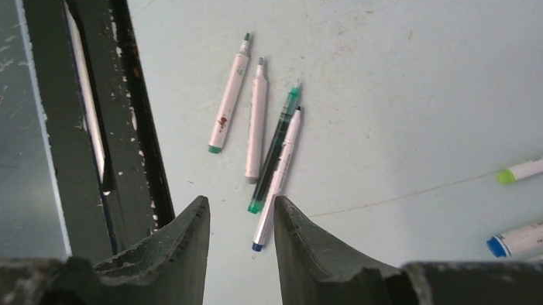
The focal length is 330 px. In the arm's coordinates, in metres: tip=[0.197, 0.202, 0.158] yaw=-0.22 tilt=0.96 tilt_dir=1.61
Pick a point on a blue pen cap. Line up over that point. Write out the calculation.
Blue pen cap: at (493, 242)
Where the gripper would land: (301, 188)
Error right in the picture ≈ 0.140 m
Error up in the picture ≈ -0.037 m
Picture right, in the arm's axes = (cos(yaw), sin(yaw)) = (cos(-0.22), sin(-0.22)) = (0.976, -0.218)
Picture up, in the arm's axes = (-sin(yaw), cos(yaw)) = (0.218, 0.976)
Move = error right · picture right + error up · picture up = 0.140 · (0.976, -0.218) + (-0.037) · (0.218, 0.976) = (0.129, -0.067) m
Target = tip + move = (0.197, 0.202) + (0.129, -0.067) = (0.326, 0.135) m
Length of the move = √(0.129² + (-0.067)²) = 0.145 m
Lined up before the move (within 0.02 m)? 0.145 ≥ 0.02, so no
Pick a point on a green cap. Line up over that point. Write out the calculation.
Green cap: at (505, 175)
Where the gripper would land: (301, 188)
Error right in the picture ≈ 0.147 m
Error up in the picture ≈ 0.011 m
Picture right, in the arm's axes = (cos(yaw), sin(yaw)) = (cos(-0.22), sin(-0.22)) = (0.976, -0.218)
Picture up, in the arm's axes = (-sin(yaw), cos(yaw)) = (0.218, 0.976)
Move = error right · picture right + error up · picture up = 0.147 · (0.976, -0.218) + 0.011 · (0.218, 0.976) = (0.146, -0.021) m
Target = tip + move = (0.197, 0.202) + (0.146, -0.021) = (0.343, 0.181) m
Length of the move = √(0.146² + (-0.021)²) = 0.148 m
Lined up before the move (within 0.02 m)? 0.148 ≥ 0.02, so no
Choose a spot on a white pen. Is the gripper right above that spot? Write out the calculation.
White pen: at (215, 145)
Where the gripper would land: (301, 188)
Error right in the picture ≈ -0.075 m
Error up in the picture ≈ 0.039 m
Picture right, in the arm's axes = (cos(yaw), sin(yaw)) = (cos(-0.22), sin(-0.22)) = (0.976, -0.218)
Picture up, in the arm's axes = (-sin(yaw), cos(yaw)) = (0.218, 0.976)
Move = error right · picture right + error up · picture up = -0.075 · (0.976, -0.218) + 0.039 · (0.218, 0.976) = (-0.065, 0.054) m
Target = tip + move = (0.197, 0.202) + (-0.065, 0.054) = (0.132, 0.256) m
Length of the move = √((-0.065)² + 0.054²) = 0.085 m
Lined up (within 0.02 m)? 0.085 ≥ 0.02, so no
